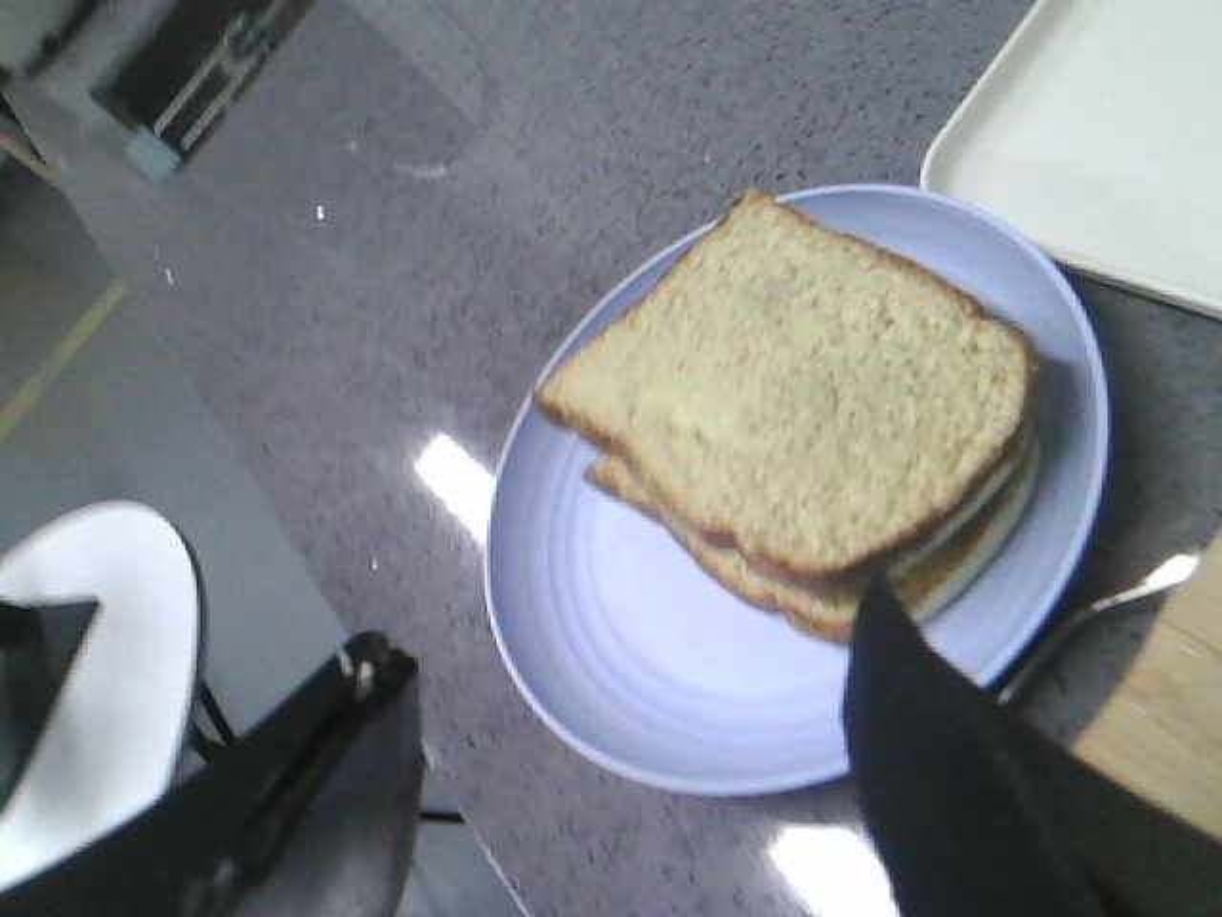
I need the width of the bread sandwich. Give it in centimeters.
13.8
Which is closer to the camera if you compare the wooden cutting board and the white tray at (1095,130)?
wooden cutting board
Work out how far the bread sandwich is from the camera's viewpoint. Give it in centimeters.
26.7
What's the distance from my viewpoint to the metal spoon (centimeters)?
24.3
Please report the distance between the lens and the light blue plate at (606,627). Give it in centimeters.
34.4
